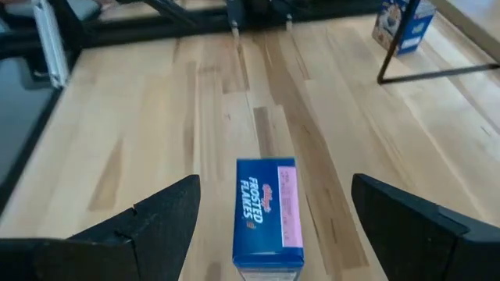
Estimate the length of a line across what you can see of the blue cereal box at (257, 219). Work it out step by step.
True span ≈ 4.0 cm
Endpoints: (234, 219), (299, 219)
Apparent span = 299 - 234 = 65 px
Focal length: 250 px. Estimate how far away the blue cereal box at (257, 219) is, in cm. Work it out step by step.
Depth = focal length · true span / apparent span = 250 · 4.0 / 65 = 15.4 cm
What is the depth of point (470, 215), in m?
0.270
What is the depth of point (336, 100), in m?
0.383
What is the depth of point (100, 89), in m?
0.429
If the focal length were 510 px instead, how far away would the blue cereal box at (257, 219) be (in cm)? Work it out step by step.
Depth = focal length · true span / apparent span = 510 · 4.0 / 65 = 31.4 cm
